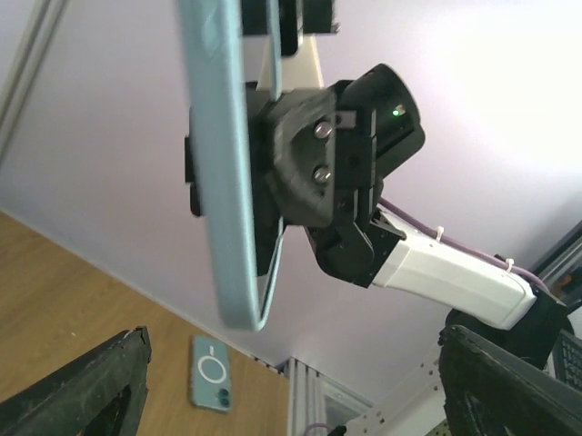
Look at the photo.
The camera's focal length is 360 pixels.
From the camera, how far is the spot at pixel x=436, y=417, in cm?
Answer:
42.5 cm
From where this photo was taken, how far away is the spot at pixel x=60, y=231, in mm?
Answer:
720 mm
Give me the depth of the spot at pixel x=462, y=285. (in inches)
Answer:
13.3 in
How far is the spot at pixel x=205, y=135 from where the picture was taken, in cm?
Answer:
7.9 cm
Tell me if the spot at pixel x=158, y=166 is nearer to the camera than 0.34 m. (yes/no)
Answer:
No
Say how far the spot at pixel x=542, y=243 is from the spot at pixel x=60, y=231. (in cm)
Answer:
96.7 cm
